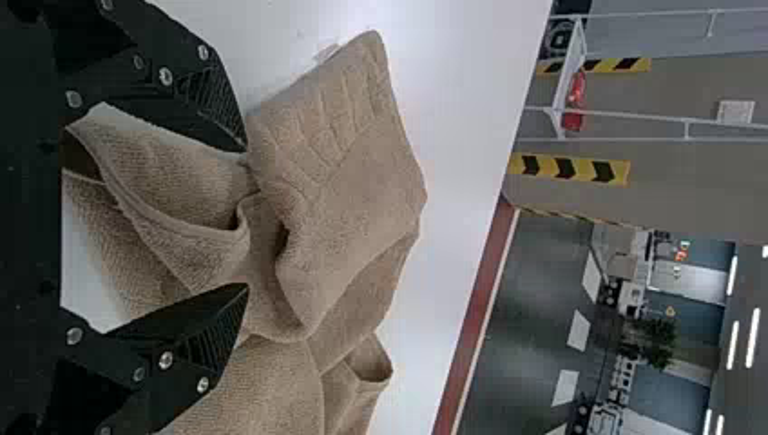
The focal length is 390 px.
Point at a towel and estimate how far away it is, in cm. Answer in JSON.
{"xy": [196, 205], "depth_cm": 23.0}
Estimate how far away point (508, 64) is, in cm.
58.0
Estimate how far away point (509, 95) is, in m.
0.601
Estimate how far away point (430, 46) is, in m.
0.429
